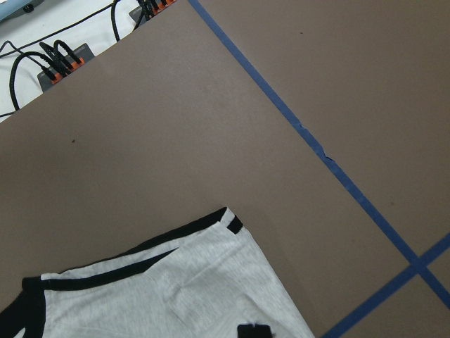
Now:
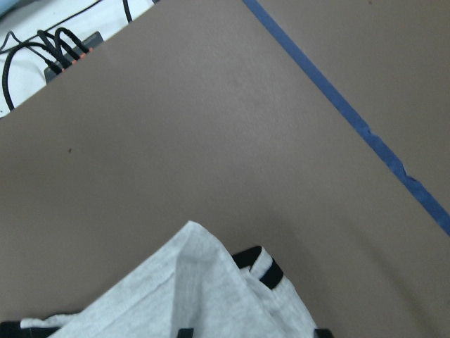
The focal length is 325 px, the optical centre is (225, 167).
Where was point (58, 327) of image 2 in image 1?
[72, 278]
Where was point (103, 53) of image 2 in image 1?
[98, 64]
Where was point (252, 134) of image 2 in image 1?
[219, 128]
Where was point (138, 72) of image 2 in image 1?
[128, 80]
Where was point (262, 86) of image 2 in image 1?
[225, 92]
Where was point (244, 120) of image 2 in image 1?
[212, 117]
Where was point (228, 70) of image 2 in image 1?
[199, 79]
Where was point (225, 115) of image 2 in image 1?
[198, 113]
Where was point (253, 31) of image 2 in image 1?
[218, 50]
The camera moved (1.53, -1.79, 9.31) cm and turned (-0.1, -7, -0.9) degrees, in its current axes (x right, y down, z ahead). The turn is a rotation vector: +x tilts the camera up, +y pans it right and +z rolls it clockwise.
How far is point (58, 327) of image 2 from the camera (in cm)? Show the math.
Match in image 1: (72, 278)
Lens distortion: small
With the camera's turn undone = (72, 278) rotated by (0.1, 7, 0.9) degrees = (117, 270)
Shift in x = 117 - 58 = 59 px
Pixels from centre = 117 - 225 = -108 px
Depth = (focal length × move right - pixels from centre × move ahead) / shift = (325 × 1.53 - (-108) × 9.31) / 59 = (497.25 - (-1005.48)) / 59 = 1502.73 / 59 = 25.5 cm
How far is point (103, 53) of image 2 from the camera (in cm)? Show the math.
Match in image 1: (98, 64)
Lens distortion: small
With the camera's turn undone = (98, 64) rotated by (0.1, 7, 0.9) degrees = (143, 66)
Shift in x = 143 - 103 = 40 px
Pixels from centre = 143 - 225 = -82 px
Depth = (focal length × move right - pixels from centre × move ahead) / shift = (325 × 1.53 - (-82) × 9.31) / 40 = (497.25 - (-763.42)) / 40 = 1260.67 / 40 = 31.5 cm
